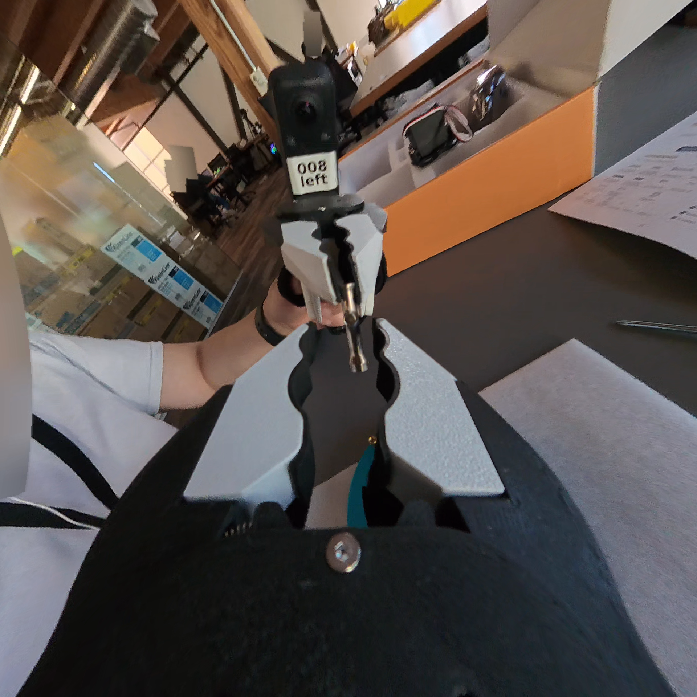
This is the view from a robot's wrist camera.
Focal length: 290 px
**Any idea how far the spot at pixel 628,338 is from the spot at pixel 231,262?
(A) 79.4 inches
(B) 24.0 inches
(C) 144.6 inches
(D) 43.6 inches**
(C)

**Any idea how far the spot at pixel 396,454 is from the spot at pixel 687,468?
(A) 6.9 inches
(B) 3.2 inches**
(A)

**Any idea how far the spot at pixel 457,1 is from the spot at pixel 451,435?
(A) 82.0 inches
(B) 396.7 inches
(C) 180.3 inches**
(A)

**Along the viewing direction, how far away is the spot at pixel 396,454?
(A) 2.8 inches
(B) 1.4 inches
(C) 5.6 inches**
(A)

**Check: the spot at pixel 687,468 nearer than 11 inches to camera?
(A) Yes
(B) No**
(A)

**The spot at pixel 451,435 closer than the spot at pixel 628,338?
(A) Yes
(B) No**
(A)

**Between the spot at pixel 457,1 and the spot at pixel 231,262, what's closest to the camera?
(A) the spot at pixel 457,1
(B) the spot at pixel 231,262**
(A)

